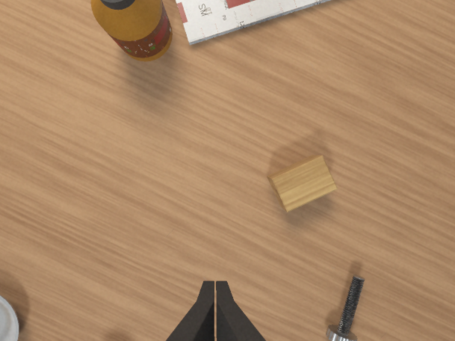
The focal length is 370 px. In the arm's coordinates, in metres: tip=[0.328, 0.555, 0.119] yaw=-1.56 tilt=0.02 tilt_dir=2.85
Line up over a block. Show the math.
Block: pixel (302, 182)
Where the gripper would land: (216, 216)
Offset right in the image ~ 0.078 m
Offset up in the image ~ 0.036 m
Image right, in the arm's axes = (cos(yaw), sin(yaw)) = (cos(-1.56), sin(-1.56)) = (0.011, -1.000)
Image up, in the arm's axes = (-sin(yaw), cos(yaw)) = (1.000, 0.011)
Move = offset right * image right + offset up * image up = 0.078 * (0.011, -1.000) + 0.036 * (1.000, 0.011) = (0.037, -0.078) m
New position = tip + move = (0.328, 0.555) + (0.037, -0.078) = (0.365, 0.477) m
Length of the move = sqrt(0.037**2 + (-0.078)**2) = 0.086 m
Lined up before the move (within 0.02 m)? 0.086 >= 0.02, so no
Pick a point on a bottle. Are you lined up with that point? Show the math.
Bottle: pixel (133, 17)
Where the gripper would land: (216, 216)
Offset right in the image ~ -0.061 m
Offset up in the image ~ 0.167 m
Image right, in the arm's axes = (cos(yaw), sin(yaw)) = (cos(-1.56), sin(-1.56)) = (0.011, -1.000)
Image up, in the arm's axes = (-sin(yaw), cos(yaw)) = (1.000, 0.011)
Move = offset right * image right + offset up * image up = -0.061 * (0.011, -1.000) + 0.167 * (1.000, 0.011) = (0.166, 0.063) m
New position = tip + move = (0.328, 0.555) + (0.166, 0.063) = (0.494, 0.618) m
Length of the move = sqrt(0.166**2 + 0.063**2) = 0.178 m
Lined up (within 0.02 m)? 0.178 >= 0.02, so no
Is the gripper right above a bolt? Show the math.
Bolt: pixel (347, 313)
Where the gripper would land: (216, 216)
Offset right in the image ~ 0.128 m
Offset up in the image ~ -0.093 m
Image right, in the arm's axes = (cos(yaw), sin(yaw)) = (cos(-1.56), sin(-1.56)) = (0.011, -1.000)
Image up, in the arm's axes = (-sin(yaw), cos(yaw)) = (1.000, 0.011)
Move = offset right * image right + offset up * image up = 0.128 * (0.011, -1.000) + (-0.093) * (1.000, 0.011) = (-0.092, -0.129) m
New position = tip + move = (0.328, 0.555) + (-0.092, -0.129) = (0.236, 0.426) m
Length of the move = sqrt((-0.092)**2 + (-0.129)**2) = 0.158 m
Lined up (within 0.02 m)? 0.158 >= 0.02, so no
